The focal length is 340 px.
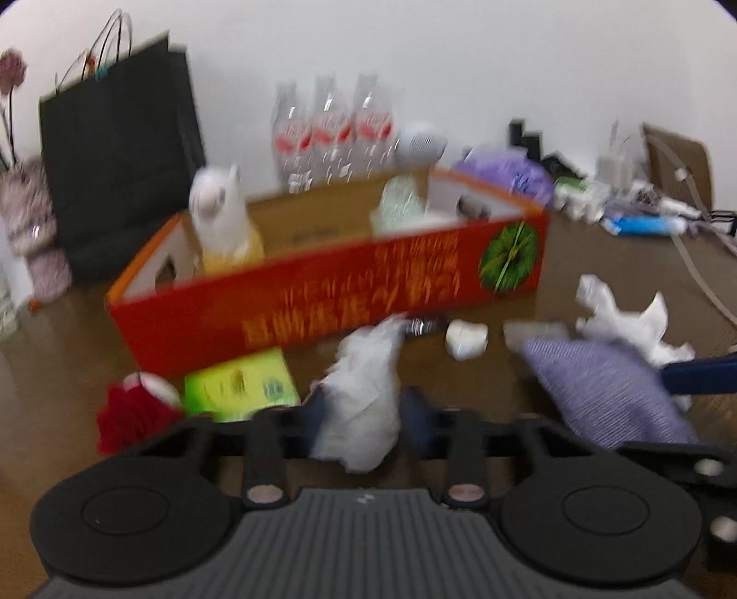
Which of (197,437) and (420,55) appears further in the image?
(420,55)

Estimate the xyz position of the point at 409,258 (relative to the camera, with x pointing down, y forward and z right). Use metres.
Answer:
(-0.032, 0.214, 0.027)

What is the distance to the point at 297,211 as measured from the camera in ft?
1.288

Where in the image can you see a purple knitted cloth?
(603, 392)

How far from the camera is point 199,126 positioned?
441 millimetres

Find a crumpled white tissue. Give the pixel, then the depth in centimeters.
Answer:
[363, 392], 13.5 centimeters

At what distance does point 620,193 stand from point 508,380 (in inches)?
21.36

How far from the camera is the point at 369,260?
0.206m

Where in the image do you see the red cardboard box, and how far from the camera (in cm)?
[322,295], 21.0 cm

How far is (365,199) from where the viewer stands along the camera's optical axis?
1.339 ft

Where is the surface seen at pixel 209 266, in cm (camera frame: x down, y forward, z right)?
(-3.9, 29.1, -14.4)

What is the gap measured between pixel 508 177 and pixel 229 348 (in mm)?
416

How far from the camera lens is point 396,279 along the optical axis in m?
0.220

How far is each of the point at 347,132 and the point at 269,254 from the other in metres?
0.232

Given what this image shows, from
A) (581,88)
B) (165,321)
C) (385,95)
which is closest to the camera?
(165,321)

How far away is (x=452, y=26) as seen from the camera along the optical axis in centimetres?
44.4

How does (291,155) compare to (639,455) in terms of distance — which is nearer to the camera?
(639,455)

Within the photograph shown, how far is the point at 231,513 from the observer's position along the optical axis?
0.051 metres

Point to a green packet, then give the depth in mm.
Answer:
(239,387), 174 mm

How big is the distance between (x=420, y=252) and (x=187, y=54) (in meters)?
0.507

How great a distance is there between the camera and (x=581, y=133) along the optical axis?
601mm
